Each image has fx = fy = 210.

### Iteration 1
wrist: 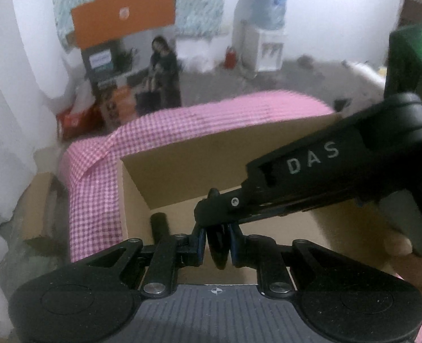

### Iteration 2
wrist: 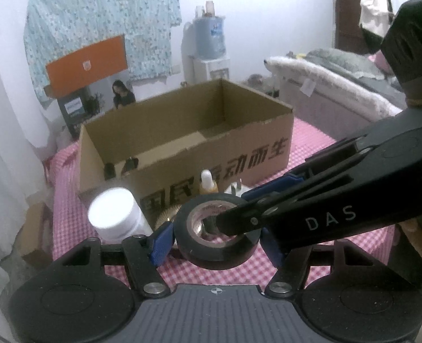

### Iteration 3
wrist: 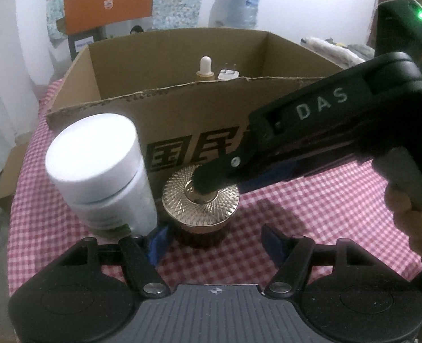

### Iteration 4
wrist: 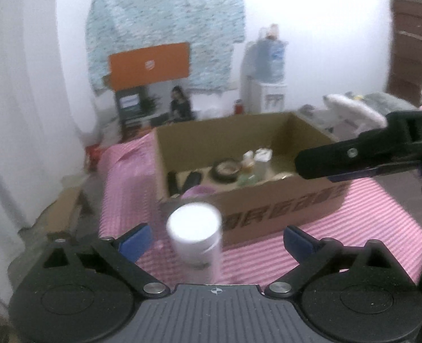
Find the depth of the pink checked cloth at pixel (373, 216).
It's 0.308 m away.
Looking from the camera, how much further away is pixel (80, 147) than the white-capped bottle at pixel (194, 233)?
Pixel (80, 147) is farther by 1.034 m.
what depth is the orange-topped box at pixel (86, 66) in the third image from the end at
Approximately 0.857 m.
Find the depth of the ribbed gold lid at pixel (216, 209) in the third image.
Approximately 0.139 m.
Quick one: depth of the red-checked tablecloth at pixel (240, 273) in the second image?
Close to 0.226 m.
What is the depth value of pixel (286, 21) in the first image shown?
Somewhere near 1.388 m.
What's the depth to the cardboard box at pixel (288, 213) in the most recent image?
Its depth is about 0.283 m.
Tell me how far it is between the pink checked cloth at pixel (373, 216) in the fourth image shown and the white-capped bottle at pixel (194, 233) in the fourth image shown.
The distance is about 0.342 m.
